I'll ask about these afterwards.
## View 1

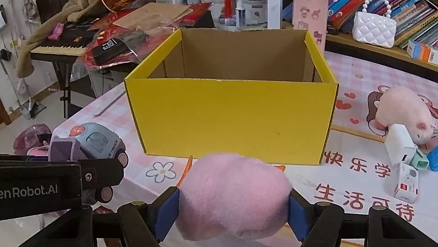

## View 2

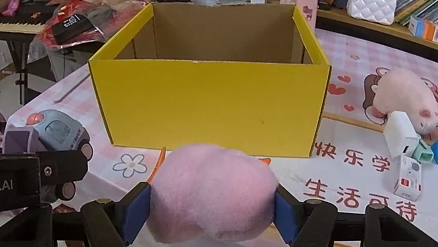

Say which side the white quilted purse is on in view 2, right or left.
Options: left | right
right
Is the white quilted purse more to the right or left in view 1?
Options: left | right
right
